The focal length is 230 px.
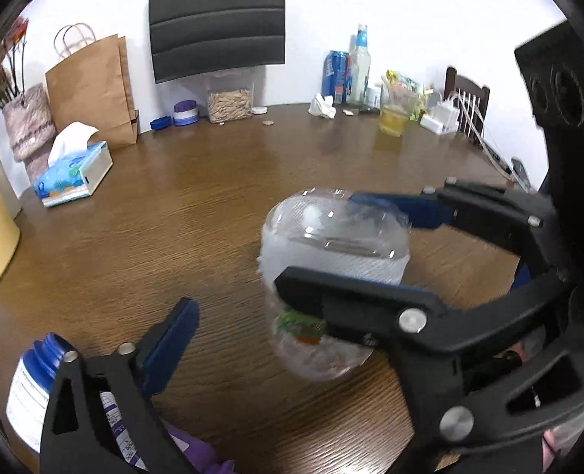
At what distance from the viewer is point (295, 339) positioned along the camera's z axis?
101 millimetres

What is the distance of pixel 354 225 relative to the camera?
0.110 metres

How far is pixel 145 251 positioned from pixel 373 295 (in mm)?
211

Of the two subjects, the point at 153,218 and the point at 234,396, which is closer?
the point at 234,396

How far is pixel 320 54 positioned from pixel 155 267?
2.060 ft

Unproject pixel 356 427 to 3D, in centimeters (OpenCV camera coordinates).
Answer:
(4.1, 12.0, 10.6)

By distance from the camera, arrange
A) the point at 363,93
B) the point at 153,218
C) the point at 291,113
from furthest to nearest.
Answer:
the point at 363,93 → the point at 291,113 → the point at 153,218

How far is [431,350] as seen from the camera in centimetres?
4.0

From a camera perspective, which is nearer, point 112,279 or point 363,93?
point 112,279

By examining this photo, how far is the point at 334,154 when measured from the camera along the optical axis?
34.4 centimetres

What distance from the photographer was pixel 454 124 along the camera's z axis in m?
0.534

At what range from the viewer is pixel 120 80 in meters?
0.288

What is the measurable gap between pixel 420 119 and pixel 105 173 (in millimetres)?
793

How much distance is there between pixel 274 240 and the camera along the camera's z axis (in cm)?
8.6

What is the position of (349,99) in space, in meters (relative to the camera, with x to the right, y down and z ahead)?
(0.166, -0.395, 0.571)

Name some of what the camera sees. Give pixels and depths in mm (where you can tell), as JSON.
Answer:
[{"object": "cup", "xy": [334, 261], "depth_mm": 79}, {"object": "blue-capped bottle", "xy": [31, 386]}]

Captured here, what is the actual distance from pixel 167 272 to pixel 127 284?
0.043 meters

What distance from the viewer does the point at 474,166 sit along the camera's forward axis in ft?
1.293
